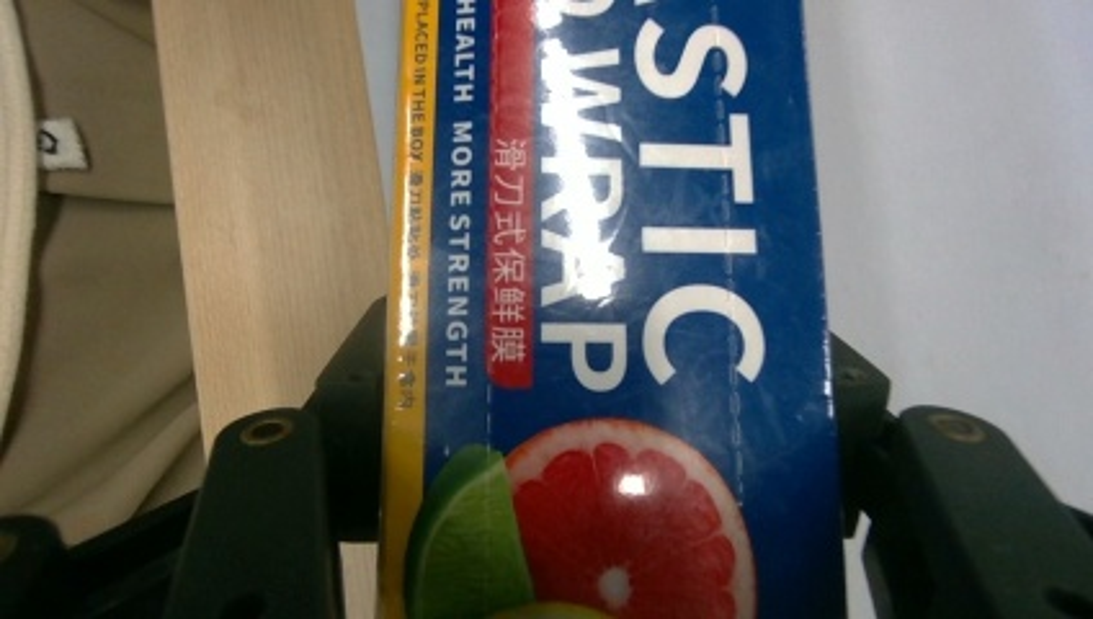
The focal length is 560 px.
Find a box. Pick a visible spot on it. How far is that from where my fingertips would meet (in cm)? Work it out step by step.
Where the fingertips would meet: pixel (589, 341), depth ≈ 11.2 cm
Box: pixel (645, 259), depth ≈ 6.1 cm
Forward = object depth − fingertip depth = 6.1 − 11.2 = -5.1 cm
Right of the fingertips ≈ 0.2 cm
Down from the fingertips ≈ -1.2 cm
Distance = √(forward² + right² + down²) = √((-5.1)² + 0.2² + (-1.2)²) = 5.2 cm
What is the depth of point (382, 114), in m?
0.165
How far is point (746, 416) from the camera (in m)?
0.060
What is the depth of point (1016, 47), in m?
0.157
